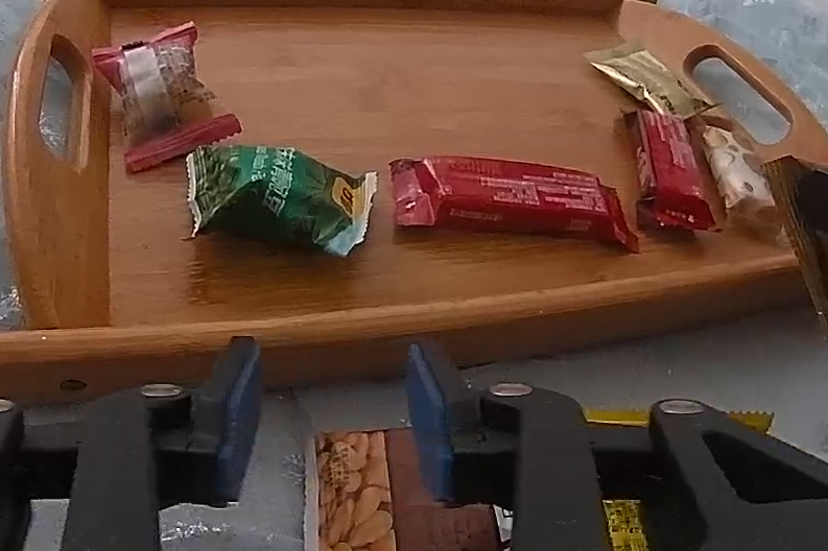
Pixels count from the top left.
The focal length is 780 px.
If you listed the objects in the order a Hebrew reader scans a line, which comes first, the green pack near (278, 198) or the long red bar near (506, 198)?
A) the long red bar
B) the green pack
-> A
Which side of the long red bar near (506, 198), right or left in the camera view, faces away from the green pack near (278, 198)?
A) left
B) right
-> B
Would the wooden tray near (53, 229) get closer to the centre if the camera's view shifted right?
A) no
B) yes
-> A
